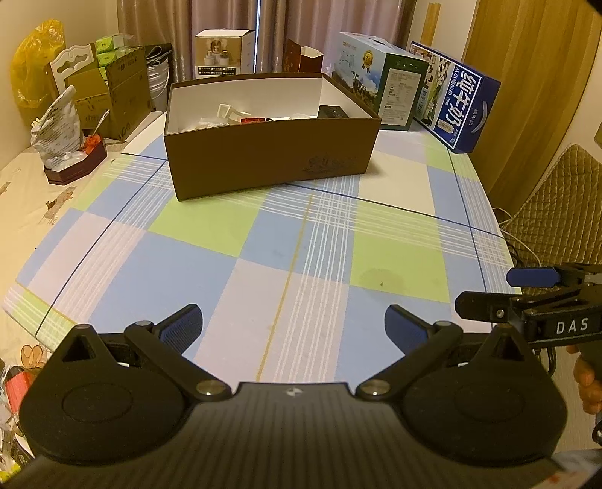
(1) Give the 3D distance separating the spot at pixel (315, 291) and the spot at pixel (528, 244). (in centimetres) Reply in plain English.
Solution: The actual distance between the spot at pixel (315, 291) and the spot at pixel (528, 244) is close to 88.4 cm.
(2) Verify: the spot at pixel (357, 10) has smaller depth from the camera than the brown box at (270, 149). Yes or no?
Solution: No.
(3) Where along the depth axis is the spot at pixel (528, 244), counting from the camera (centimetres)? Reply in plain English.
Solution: The distance from the camera to the spot at pixel (528, 244) is 72.3 cm.
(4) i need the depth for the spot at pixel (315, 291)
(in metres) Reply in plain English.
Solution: Along the camera's viewing axis, the spot at pixel (315, 291) is 0.337 m out.
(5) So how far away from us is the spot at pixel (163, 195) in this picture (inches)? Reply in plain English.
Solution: The distance from the camera to the spot at pixel (163, 195) is 16.8 in.
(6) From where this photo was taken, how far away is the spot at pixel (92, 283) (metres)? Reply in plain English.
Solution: The spot at pixel (92, 283) has a depth from the camera of 0.301 m.
